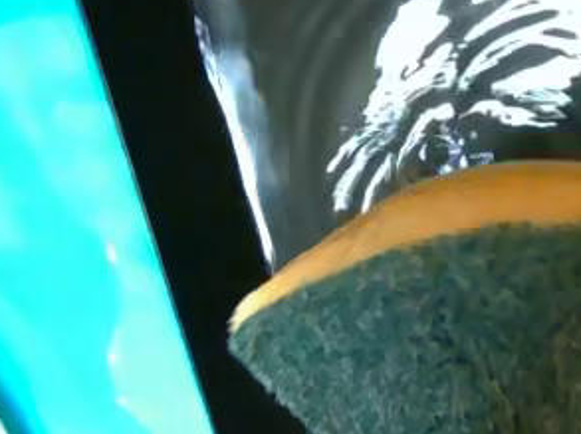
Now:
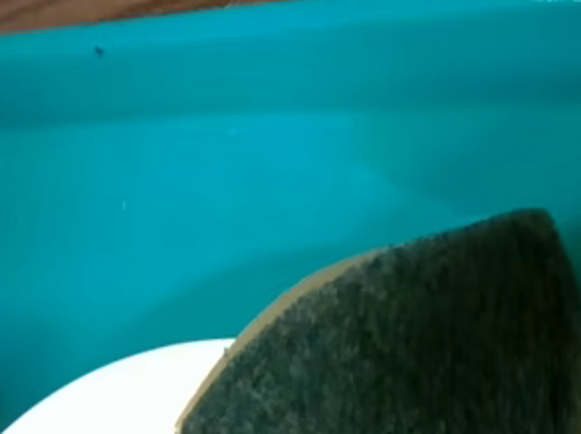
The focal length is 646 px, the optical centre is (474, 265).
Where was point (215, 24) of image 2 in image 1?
out of view
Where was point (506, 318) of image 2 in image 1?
moved
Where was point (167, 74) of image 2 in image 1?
out of view
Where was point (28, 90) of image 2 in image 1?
out of view
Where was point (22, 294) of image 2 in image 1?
out of view
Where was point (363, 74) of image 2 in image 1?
out of view
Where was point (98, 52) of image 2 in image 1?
out of view
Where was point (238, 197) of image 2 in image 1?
out of view
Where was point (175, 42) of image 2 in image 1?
out of view
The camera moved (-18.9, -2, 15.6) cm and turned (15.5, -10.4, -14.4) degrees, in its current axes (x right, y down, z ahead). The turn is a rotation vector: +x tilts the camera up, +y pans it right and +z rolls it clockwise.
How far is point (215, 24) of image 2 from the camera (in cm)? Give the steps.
Match in image 1: out of view, so can't triangulate
Depth by eye ≈ 11.4 cm
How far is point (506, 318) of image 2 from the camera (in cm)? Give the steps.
Match in image 1: it moved, so can't triangulate
Depth by eye ≈ 7.9 cm
